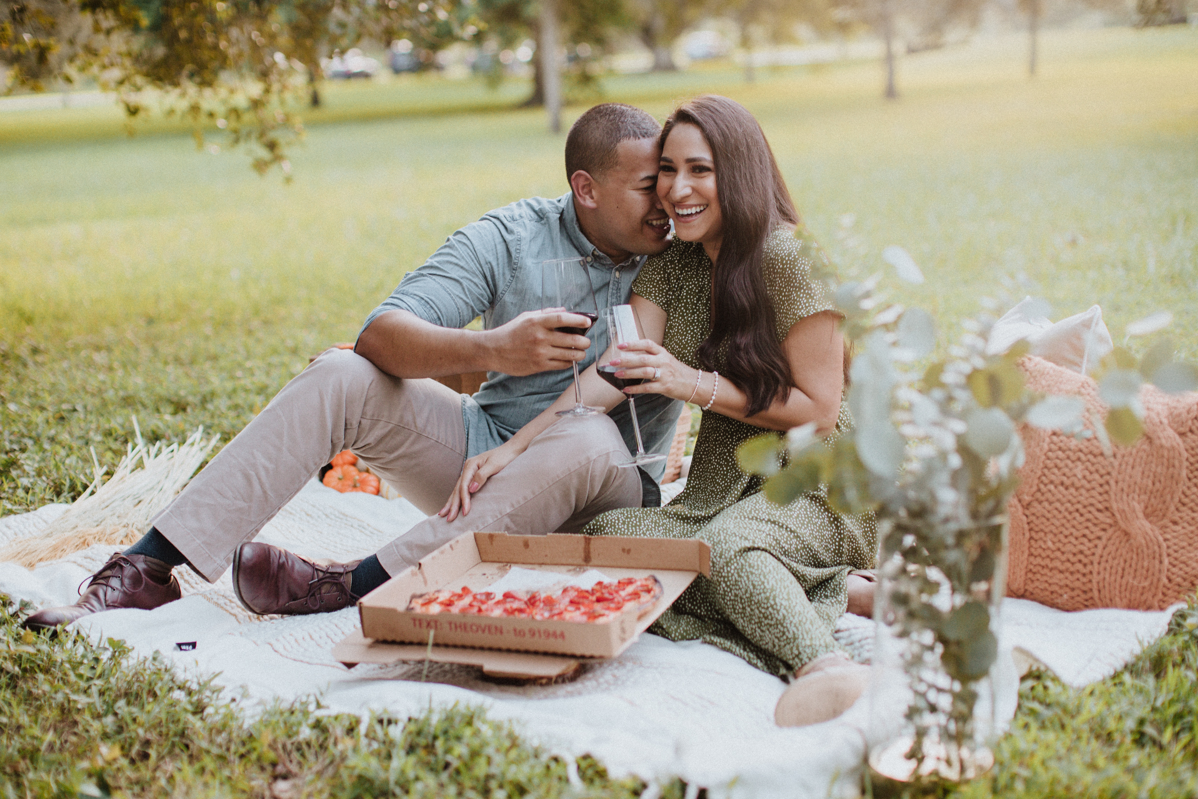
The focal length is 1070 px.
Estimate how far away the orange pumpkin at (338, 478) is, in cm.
469.1
